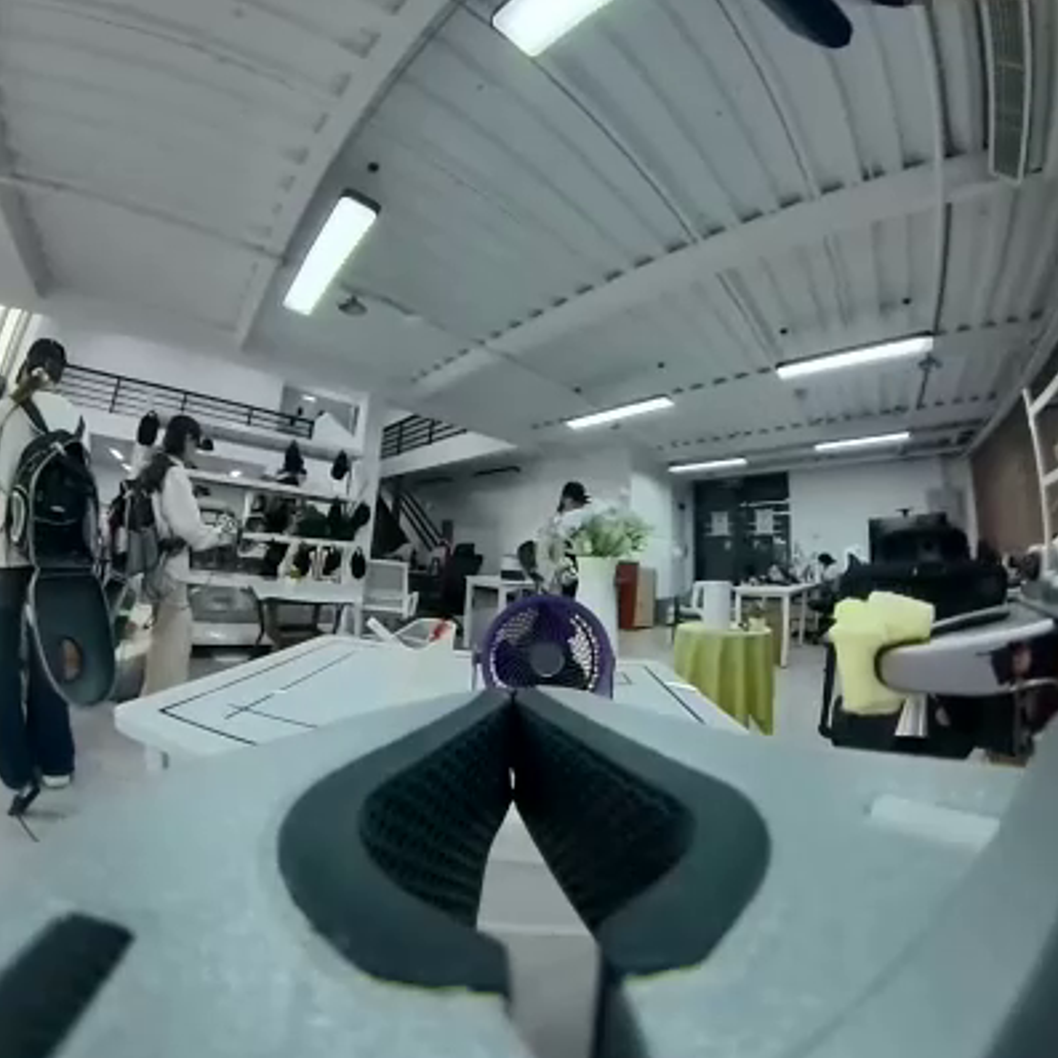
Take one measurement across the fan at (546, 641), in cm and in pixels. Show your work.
Real size ≈ 15.0 cm
Edges: (482, 636), (612, 647)
Size in the image = √((612 − 482)² + (647 − 636)²) = 130 px
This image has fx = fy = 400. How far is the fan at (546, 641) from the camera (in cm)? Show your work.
Distance = focal length × real size / size in the image = 400 × 15.0 / 130 = 46.2 cm
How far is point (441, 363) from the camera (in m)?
3.971
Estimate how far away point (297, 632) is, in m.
2.794
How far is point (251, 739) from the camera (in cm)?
37.4
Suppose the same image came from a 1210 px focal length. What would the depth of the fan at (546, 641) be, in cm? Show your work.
Distance = focal length × real size / size in the image = 1210 × 15.0 / 130 = 139.6 cm
